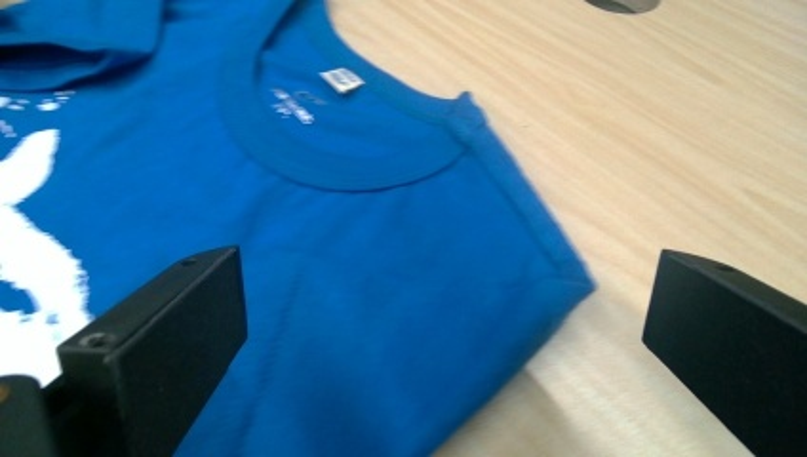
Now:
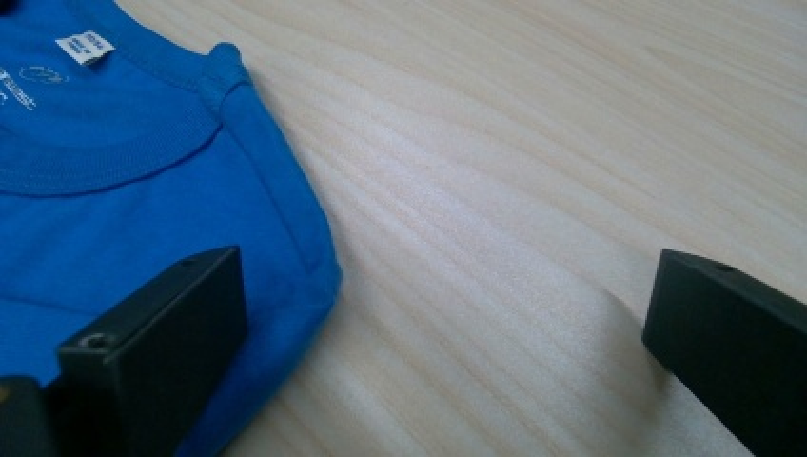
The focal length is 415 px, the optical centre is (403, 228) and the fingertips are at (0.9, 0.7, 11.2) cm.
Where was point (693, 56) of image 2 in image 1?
[786, 201]
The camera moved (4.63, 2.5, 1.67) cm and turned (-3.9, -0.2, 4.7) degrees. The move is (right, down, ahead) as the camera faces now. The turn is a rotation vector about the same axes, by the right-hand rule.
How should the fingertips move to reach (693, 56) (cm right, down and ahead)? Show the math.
In image 1: (786, 201)
Lens distortion: small
Without the rotation = (786, 201) rotated by (3.9, 0.2, -4.7) degrees = (788, 140)
Parallax in x = 788 − 693 = 95 px
Pixels from centre = 788 − 403 = 385 px
Depth = (focal length × move right − pixels from centre × move ahead) / parallax = (415 × 4.63 − 385 × 1.67) / 95 = (1921.45 − 642.95) / 95 = 1278.5 / 95 = 13.5 cm
Right of the camera ≈ 9.6 cm
Down from the camera ≈ -5.7 cm
From the fingertips = (right, down, depth) − fingertips = (9.6, -5.7, 13.5) − (0.9, 0.7, 11.2) = (8.7, -6.4, 2.3) cm
Would closing now pinch that exact spot? no
